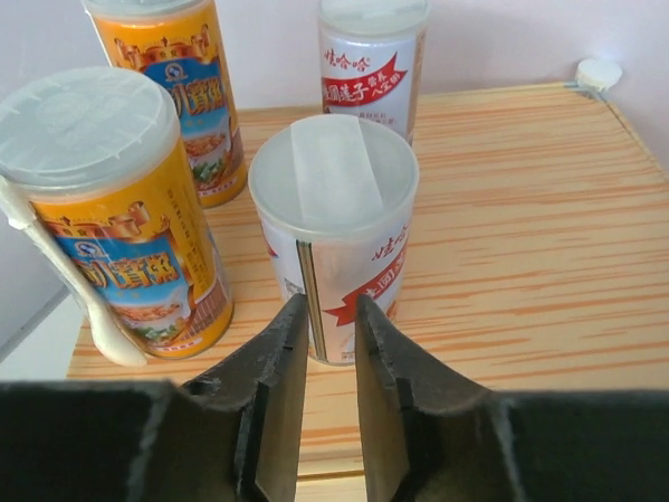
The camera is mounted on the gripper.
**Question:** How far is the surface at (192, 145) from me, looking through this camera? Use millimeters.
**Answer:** The camera is 277 mm from the surface at (192, 145).

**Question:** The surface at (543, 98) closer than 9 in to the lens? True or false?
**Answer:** false

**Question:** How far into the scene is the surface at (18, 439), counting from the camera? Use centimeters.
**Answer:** 3.1 cm.

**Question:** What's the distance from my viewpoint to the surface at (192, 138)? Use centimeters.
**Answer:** 27.3 cm, roughly.

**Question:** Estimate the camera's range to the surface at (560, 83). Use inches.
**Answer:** The surface at (560, 83) sits about 15.5 in away.

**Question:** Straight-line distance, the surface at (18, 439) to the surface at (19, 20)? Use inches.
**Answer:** Around 26.5 in.

